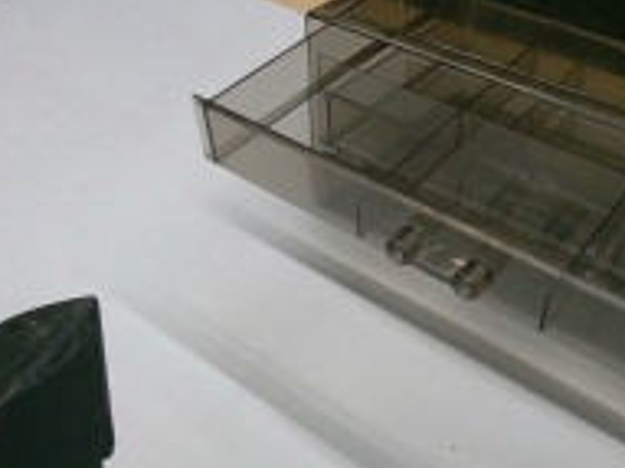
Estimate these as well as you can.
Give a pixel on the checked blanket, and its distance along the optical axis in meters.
no checked blanket in this image
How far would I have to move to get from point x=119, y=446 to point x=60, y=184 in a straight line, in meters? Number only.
0.176
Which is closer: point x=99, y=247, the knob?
knob
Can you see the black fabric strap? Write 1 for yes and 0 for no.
0
